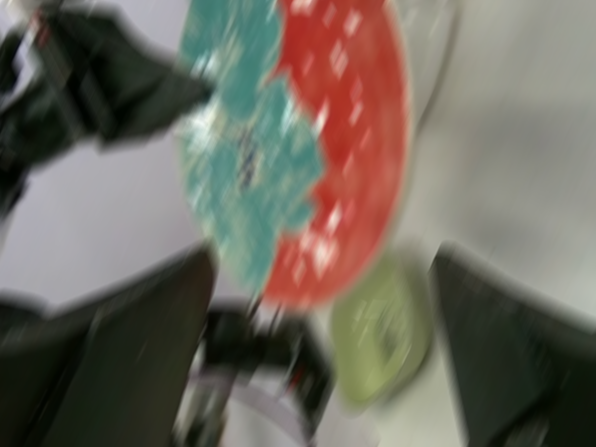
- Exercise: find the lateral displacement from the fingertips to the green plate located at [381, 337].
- 1.9 inches to the right to line up with the green plate located at [381, 337].
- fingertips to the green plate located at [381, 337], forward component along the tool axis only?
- 4.0 inches.
